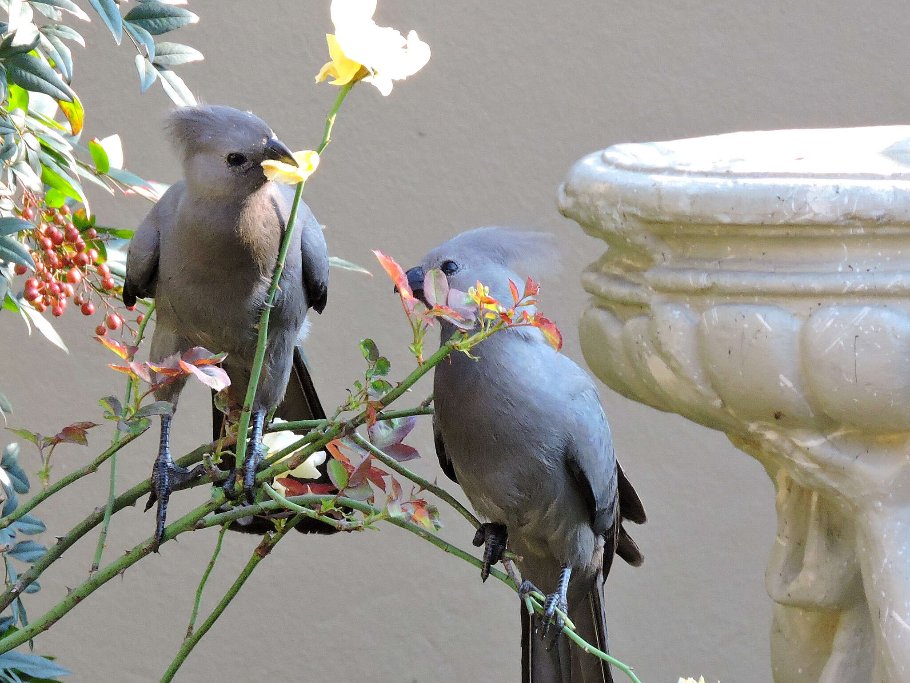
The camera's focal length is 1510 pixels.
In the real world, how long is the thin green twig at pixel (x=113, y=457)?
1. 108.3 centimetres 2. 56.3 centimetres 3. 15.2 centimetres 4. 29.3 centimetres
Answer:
3
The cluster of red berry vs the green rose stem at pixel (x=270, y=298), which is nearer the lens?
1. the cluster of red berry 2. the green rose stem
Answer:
2
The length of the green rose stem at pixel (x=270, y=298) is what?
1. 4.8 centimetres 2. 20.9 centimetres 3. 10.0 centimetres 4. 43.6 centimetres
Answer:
2
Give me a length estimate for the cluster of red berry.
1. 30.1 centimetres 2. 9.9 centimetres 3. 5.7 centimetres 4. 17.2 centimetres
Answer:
2
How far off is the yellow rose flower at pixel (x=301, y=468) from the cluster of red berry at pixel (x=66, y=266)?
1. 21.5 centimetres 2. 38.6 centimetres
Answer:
1
